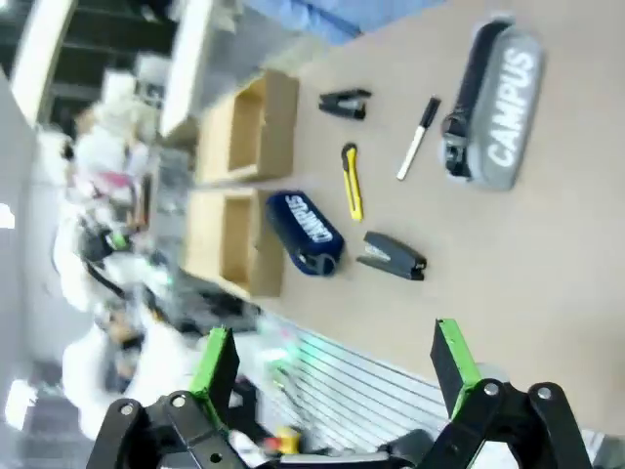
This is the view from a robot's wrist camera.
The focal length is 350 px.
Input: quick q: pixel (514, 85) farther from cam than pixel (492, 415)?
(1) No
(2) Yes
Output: (2) Yes
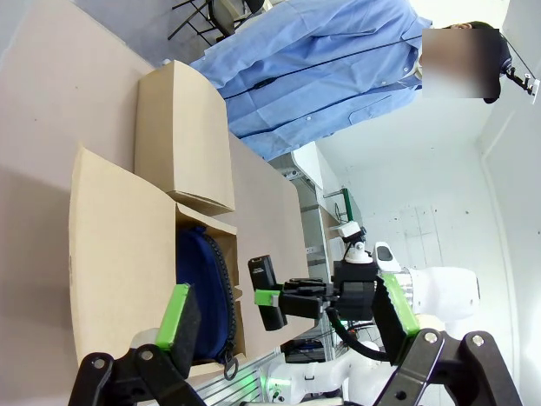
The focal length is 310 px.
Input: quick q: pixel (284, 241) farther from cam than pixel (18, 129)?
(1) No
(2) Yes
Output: (2) Yes
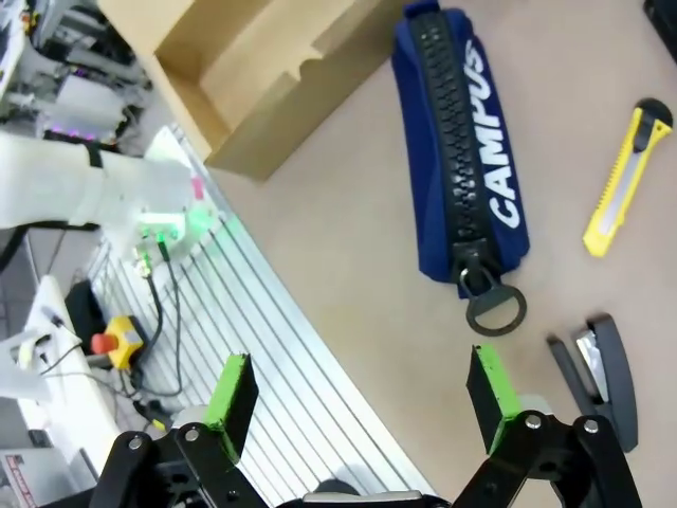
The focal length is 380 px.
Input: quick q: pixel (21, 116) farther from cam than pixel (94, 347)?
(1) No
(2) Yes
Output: (2) Yes
